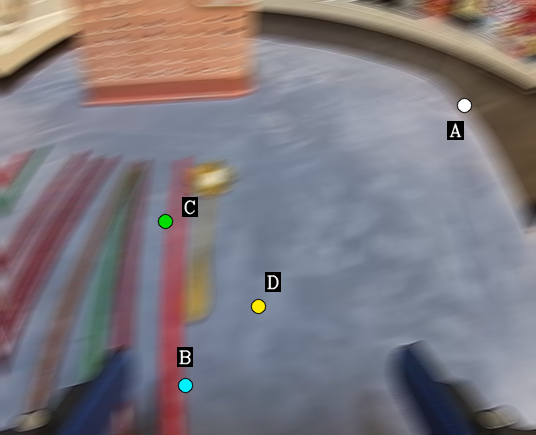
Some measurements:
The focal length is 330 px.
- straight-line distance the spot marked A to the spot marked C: 32 inches.
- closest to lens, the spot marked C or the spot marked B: The spot marked B.
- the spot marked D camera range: 7 inches.
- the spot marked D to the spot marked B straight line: 2 inches.
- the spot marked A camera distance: 28 inches.
